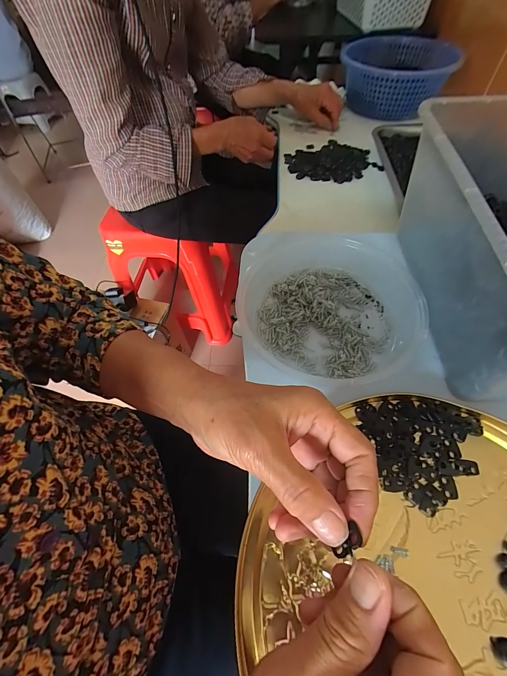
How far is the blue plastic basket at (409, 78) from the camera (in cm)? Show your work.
Edges: (340, 58), (463, 58)
True span: about 32.6 cm
Apparent span = 463 - 340 = 123 px
Focal length: about 300 px
Depth = focal length * true span / apparent span = 300 * 32.6 / 123 = 79.5 cm
